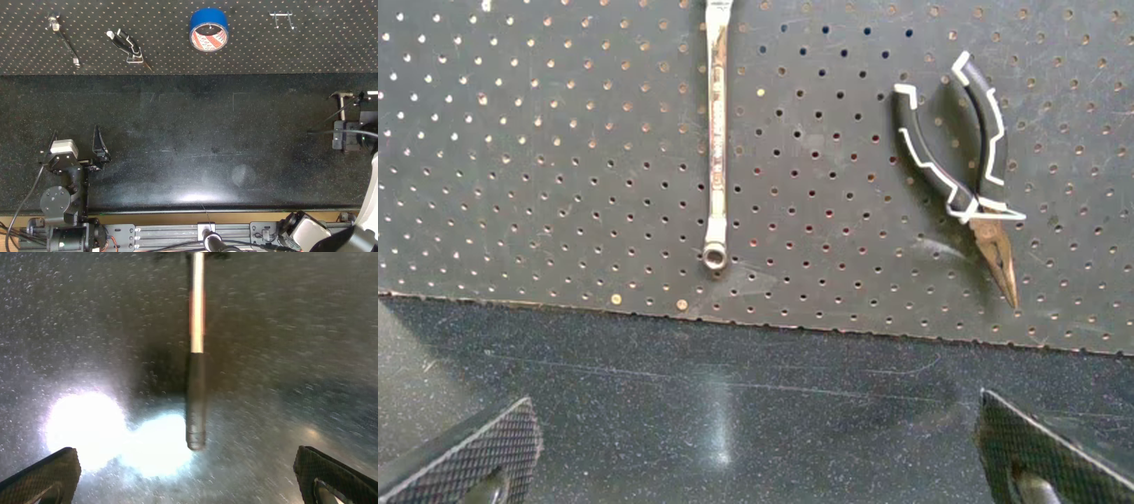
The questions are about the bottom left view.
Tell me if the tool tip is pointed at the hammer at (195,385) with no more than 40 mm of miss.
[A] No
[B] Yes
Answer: B
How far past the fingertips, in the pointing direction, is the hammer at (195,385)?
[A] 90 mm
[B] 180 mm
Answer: A
